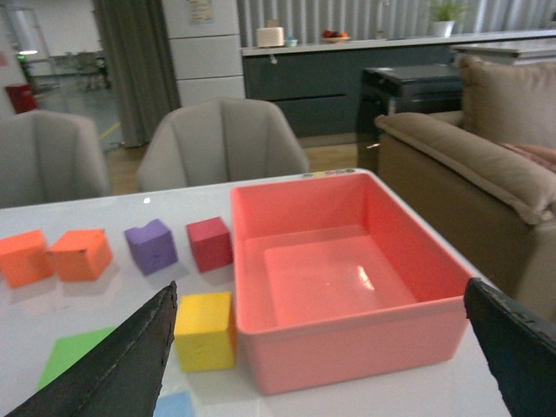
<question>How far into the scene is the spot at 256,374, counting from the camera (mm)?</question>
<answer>around 344mm</answer>
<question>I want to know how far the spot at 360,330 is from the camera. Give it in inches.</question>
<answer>around 12.8in</answer>
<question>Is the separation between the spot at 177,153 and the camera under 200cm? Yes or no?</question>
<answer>yes</answer>
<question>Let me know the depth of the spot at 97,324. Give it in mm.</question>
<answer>around 471mm</answer>
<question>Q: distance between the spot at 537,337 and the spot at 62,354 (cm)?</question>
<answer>around 40.3cm</answer>
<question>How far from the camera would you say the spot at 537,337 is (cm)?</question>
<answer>around 7.3cm</answer>
